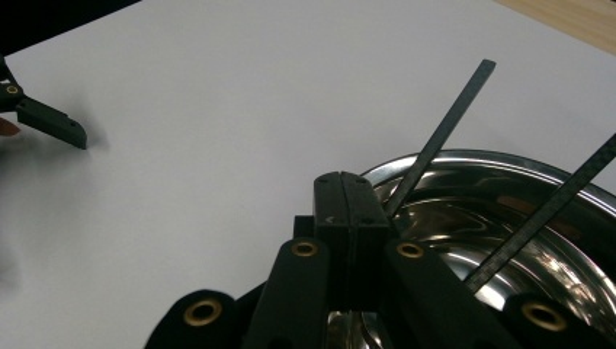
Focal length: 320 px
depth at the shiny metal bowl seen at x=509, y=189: 12.7 cm.
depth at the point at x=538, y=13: 27.4 cm.
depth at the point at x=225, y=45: 27.2 cm.
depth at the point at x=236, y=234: 17.8 cm.
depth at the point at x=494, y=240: 13.8 cm.
